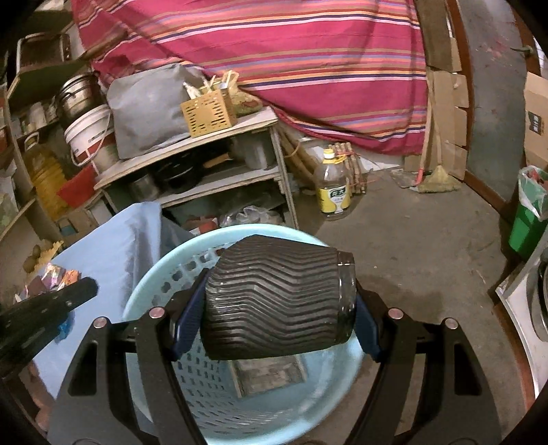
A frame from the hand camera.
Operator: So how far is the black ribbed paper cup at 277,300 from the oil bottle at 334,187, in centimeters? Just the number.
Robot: 90.5
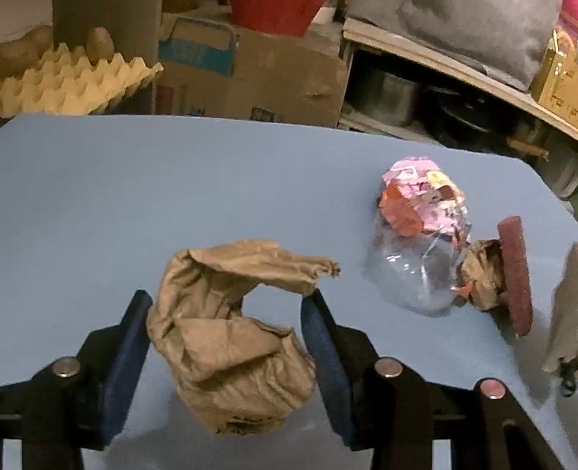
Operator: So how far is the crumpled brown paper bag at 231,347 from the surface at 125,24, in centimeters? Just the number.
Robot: 70.4
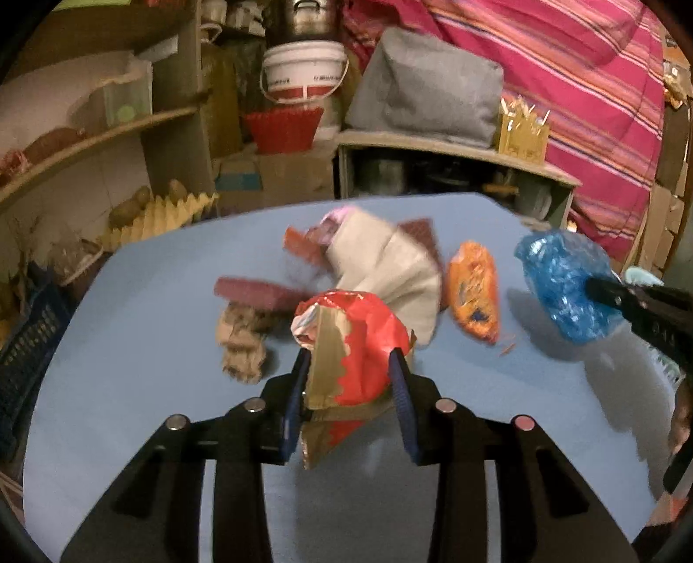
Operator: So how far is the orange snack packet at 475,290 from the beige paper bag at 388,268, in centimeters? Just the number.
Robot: 13.3
